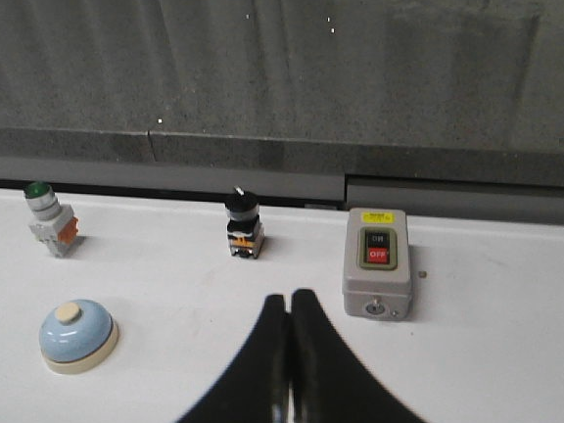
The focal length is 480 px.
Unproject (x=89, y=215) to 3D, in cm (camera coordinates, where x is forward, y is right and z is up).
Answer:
(58.3, -23.0, -0.5)

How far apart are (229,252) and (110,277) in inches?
4.86

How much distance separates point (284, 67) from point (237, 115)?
15.2 centimetres

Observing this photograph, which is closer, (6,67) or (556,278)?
(556,278)

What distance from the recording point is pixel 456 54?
2.206 ft

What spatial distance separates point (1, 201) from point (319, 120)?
1.351 ft

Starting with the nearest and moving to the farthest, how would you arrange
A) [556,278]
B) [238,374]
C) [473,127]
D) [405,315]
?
[238,374]
[405,315]
[556,278]
[473,127]

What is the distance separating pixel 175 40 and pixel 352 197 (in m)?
0.42

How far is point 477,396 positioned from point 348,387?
0.35 m

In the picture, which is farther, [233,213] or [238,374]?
[233,213]

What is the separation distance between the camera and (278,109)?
56.9 centimetres

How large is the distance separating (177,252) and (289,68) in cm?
30.8

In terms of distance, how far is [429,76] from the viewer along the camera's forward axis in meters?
0.62

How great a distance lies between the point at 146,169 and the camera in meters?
0.59

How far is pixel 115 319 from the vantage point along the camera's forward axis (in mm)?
456

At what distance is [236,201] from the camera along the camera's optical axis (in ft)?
1.57

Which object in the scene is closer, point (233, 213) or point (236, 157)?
point (233, 213)

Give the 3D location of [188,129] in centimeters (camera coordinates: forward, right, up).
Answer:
(54.0, -10.5, 9.2)

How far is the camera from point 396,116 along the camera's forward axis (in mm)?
541

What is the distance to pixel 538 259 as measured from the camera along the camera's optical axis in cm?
48.6

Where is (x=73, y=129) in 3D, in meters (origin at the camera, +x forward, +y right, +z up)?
(0.554, -0.238, 0.094)

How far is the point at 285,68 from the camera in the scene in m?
0.67

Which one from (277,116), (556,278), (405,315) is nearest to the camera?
(405,315)
